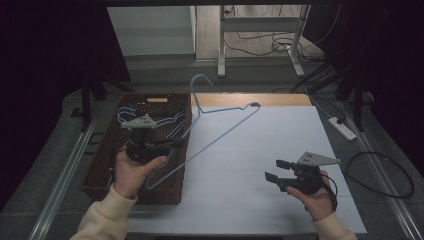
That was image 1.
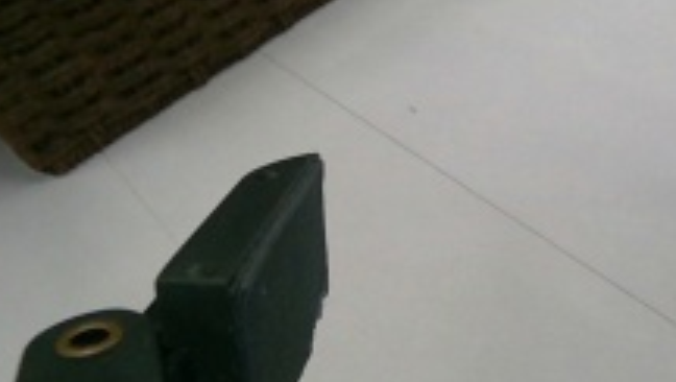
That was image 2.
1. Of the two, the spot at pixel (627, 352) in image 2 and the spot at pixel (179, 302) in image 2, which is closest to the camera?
spot at pixel (179, 302) in image 2
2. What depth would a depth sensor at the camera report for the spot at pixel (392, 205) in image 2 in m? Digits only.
0.262
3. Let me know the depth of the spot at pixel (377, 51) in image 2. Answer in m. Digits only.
0.333
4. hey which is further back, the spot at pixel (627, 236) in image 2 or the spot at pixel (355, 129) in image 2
spot at pixel (355, 129) in image 2
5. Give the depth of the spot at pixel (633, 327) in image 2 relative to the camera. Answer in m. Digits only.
0.193
